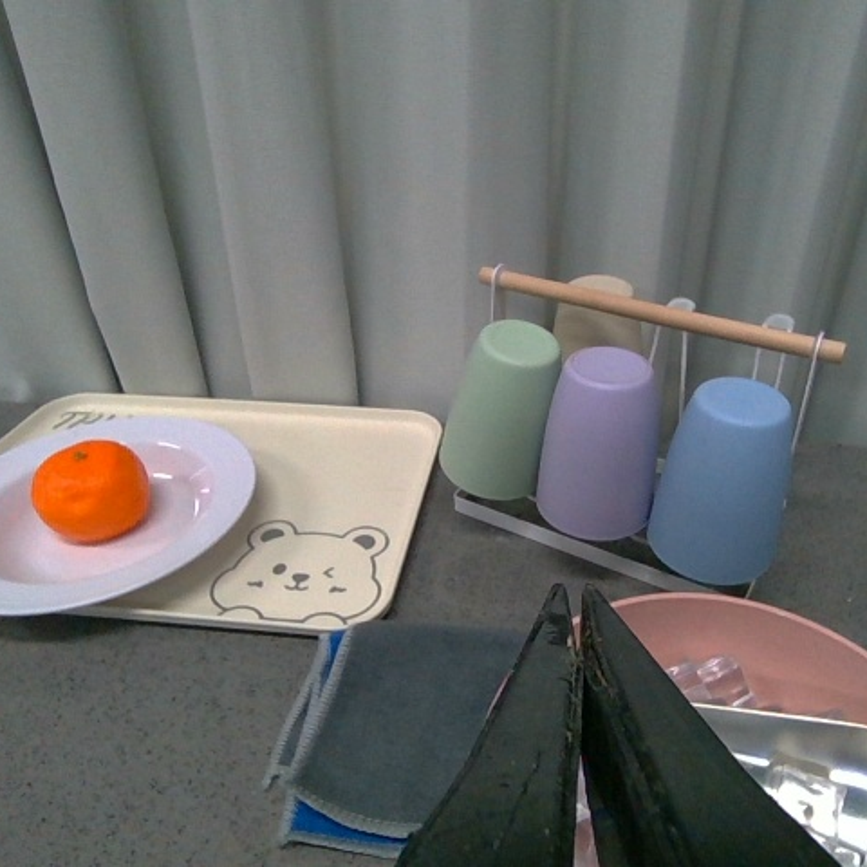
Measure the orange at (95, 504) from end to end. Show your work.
Actual size ≈ 7.3 cm
Opposite edges: (75, 444), (106, 538)
Apparent size = √((106 − 75)² + (538 − 444)²) = 99 px
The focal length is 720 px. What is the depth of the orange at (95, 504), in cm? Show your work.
Distance = focal length × actual size ÷ apparent size = 720 × 7.3 ÷ 99 = 53.1 cm
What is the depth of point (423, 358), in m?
0.661
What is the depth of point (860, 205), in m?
0.604
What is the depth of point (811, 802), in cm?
27.9
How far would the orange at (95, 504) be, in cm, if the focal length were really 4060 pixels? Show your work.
Distance = focal length × actual size ÷ apparent size = 4060 × 7.3 ÷ 99 = 299.4 cm
